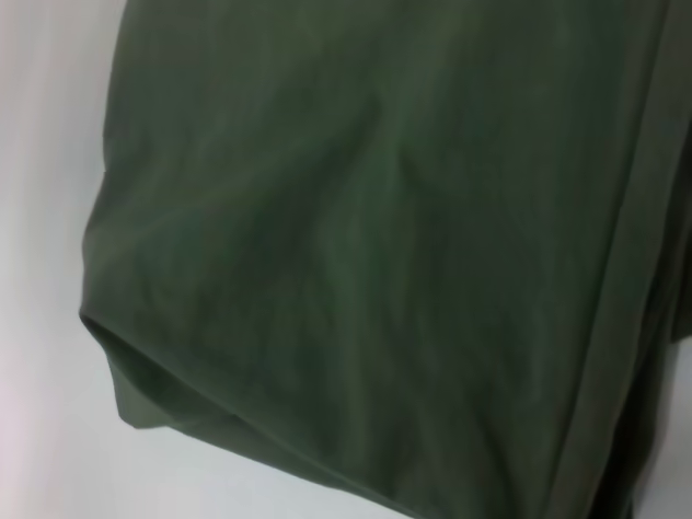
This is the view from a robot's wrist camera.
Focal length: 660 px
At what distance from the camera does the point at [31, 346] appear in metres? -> 0.424m.
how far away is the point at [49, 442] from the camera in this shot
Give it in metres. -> 0.401m.
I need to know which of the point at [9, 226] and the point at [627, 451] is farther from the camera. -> The point at [9, 226].
